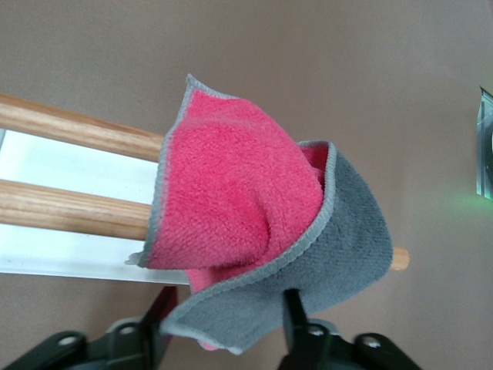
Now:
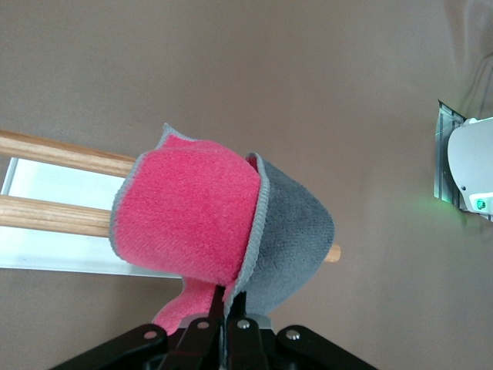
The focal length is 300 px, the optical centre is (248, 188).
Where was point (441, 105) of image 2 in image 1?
[483, 92]
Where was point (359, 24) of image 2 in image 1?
out of view
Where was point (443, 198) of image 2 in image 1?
[486, 195]
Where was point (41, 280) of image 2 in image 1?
[30, 287]
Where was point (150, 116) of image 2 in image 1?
[163, 93]
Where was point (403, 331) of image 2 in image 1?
[446, 347]
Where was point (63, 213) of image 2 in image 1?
[44, 200]
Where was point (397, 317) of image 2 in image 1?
[440, 330]
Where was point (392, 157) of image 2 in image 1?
[431, 148]
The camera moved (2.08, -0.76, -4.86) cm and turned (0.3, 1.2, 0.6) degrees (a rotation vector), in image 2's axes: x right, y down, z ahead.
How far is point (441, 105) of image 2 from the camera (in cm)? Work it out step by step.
Same point in image 1: (483, 92)
Lens distortion: small
Without the rotation = (483, 92) rotated by (-0.3, -1.2, -0.6) degrees = (472, 93)
Disparity in x = 472 - 441 = 31 px
Pixels from centre = 472 - 248 = 224 px
Depth = (focal length × move right - pixels from centre × move ahead) / disparity = (300 × 2.08 - 224 × (-4.86)) / 31 = (624 - (-1088.64)) / 31 = 1712.64 / 31 = 55.2 cm
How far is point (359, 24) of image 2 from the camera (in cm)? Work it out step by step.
Same point in image 1: out of view, so can't triangulate
Depth ≈ 49.1 cm
